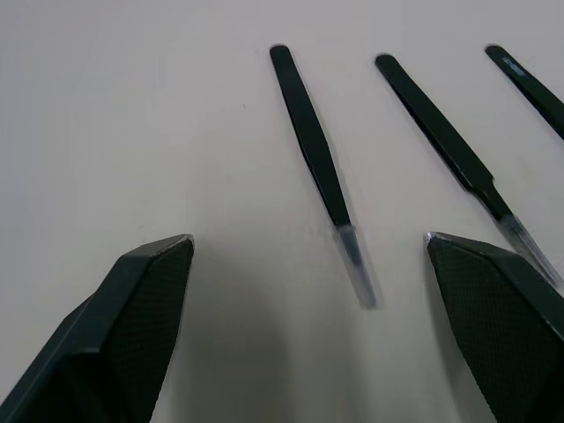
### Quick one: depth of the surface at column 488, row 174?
The camera is 11.1 centimeters from the surface at column 488, row 174.

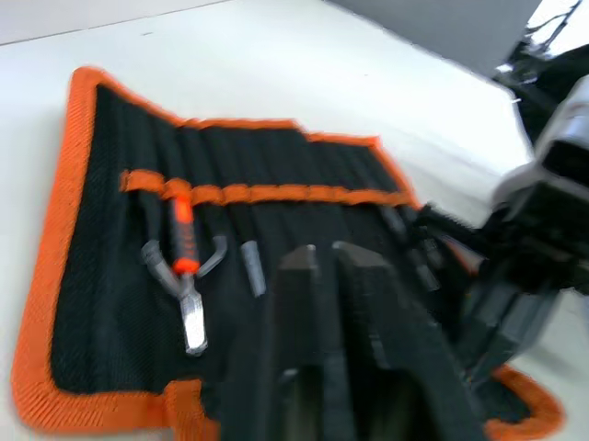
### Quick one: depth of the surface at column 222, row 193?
The camera is 18.3 centimeters from the surface at column 222, row 193.

